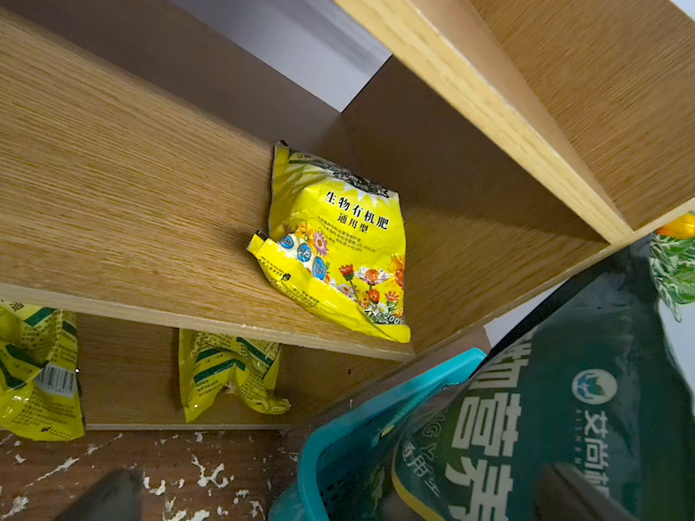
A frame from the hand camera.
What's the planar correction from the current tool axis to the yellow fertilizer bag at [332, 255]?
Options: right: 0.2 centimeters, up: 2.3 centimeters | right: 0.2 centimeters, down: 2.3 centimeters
right: 0.2 centimeters, down: 2.3 centimeters
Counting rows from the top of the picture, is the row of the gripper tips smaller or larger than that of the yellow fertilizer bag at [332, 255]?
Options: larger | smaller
larger
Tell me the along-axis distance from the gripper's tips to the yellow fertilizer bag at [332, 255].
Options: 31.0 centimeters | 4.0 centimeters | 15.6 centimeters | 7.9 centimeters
15.6 centimeters
